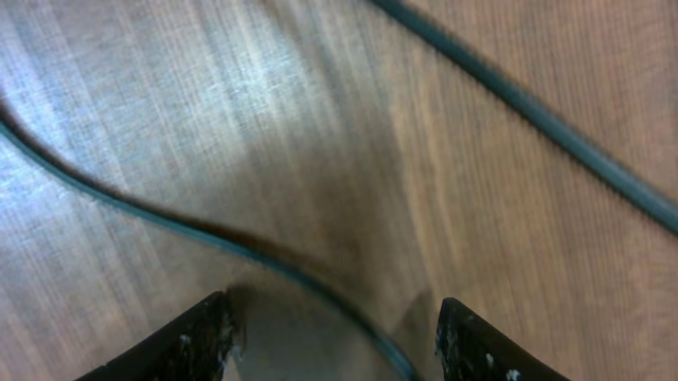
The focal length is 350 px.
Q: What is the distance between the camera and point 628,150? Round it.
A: Roughly 5 inches
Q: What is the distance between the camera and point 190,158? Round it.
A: Roughly 4 inches
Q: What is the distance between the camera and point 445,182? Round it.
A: Roughly 4 inches
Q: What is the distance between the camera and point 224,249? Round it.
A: Roughly 4 inches
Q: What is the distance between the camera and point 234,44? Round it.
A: Roughly 4 inches
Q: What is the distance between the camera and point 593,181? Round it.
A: Roughly 5 inches
